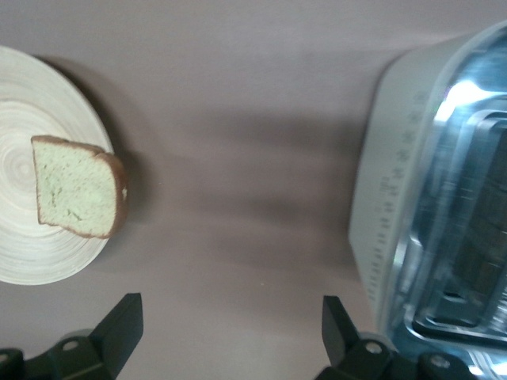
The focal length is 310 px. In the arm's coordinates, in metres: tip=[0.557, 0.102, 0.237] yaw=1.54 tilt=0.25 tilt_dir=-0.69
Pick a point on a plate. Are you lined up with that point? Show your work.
Plate: pixel (41, 103)
Where the gripper would land: (273, 181)
Offset right in the image ~ -0.283 m
Offset up in the image ~ 0.099 m
Image right, in the arm's axes = (cos(yaw), sin(yaw)) = (cos(1.54), sin(1.54)) = (0.031, 1.000)
Image up, in the arm's axes = (-sin(yaw), cos(yaw)) = (-1.000, 0.031)
Move = offset right * image right + offset up * image up = -0.283 * (0.031, 1.000) + 0.099 * (-1.000, 0.031) = (-0.108, -0.280) m
New position = tip + move = (0.557, 0.102) + (-0.108, -0.280) = (0.449, -0.178) m
Distance to move = sqrt((-0.108)**2 + (-0.280)**2) = 0.300 m
Lined up (within 0.02 m)? 0.300 >= 0.02, so no
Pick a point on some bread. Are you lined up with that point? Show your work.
Bread: pixel (81, 178)
Where the gripper would land: (273, 181)
Offset right in the image ~ -0.226 m
Offset up in the image ~ 0.012 m
Image right, in the arm's axes = (cos(yaw), sin(yaw)) = (cos(1.54), sin(1.54)) = (0.031, 1.000)
Image up, in the arm's axes = (-sin(yaw), cos(yaw)) = (-1.000, 0.031)
Move = offset right * image right + offset up * image up = -0.226 * (0.031, 1.000) + 0.012 * (-1.000, 0.031) = (-0.019, -0.226) m
New position = tip + move = (0.557, 0.102) + (-0.019, -0.226) = (0.538, -0.124) m
Distance to move = sqrt((-0.019)**2 + (-0.226)**2) = 0.227 m
Lined up (within 0.02 m)? 0.227 >= 0.02, so no
